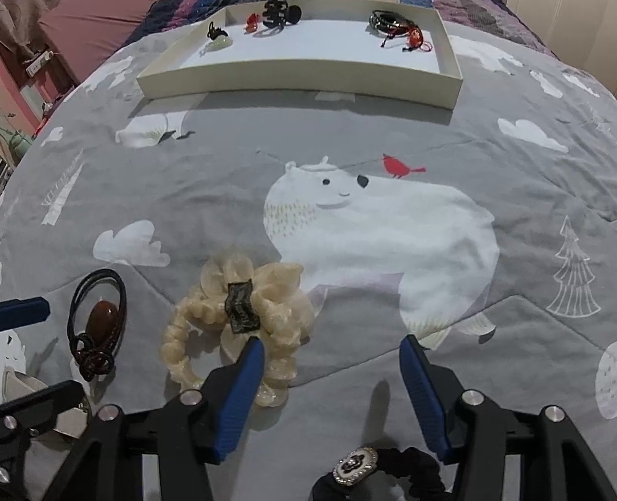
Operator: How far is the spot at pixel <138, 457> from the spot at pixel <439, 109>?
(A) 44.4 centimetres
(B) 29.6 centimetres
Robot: B
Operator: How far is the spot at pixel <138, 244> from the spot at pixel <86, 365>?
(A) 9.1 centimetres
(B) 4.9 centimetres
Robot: A
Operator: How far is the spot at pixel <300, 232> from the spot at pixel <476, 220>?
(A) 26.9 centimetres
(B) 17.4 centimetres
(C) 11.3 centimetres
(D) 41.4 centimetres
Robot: C
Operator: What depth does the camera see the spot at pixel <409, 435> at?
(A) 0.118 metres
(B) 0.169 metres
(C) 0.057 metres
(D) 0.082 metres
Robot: A
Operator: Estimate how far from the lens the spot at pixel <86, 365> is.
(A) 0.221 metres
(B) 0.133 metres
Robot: B
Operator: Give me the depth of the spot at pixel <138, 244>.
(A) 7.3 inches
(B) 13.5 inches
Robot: A
